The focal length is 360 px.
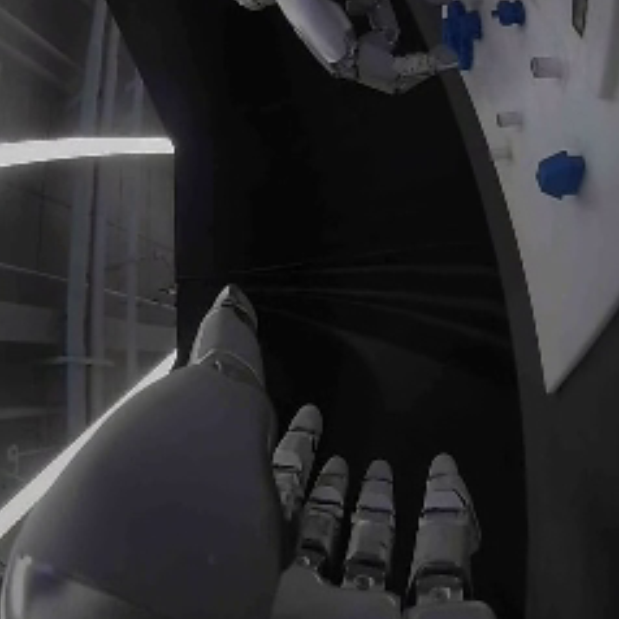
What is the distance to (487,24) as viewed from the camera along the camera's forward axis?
9.79 inches

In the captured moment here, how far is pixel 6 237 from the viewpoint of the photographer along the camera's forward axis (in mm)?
1683

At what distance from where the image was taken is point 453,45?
311mm

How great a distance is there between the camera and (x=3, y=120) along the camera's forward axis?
1.685 m

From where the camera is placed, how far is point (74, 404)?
5.665ft

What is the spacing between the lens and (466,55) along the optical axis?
12.04 inches

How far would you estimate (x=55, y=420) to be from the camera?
70.50 inches

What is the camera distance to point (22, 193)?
179.4 centimetres
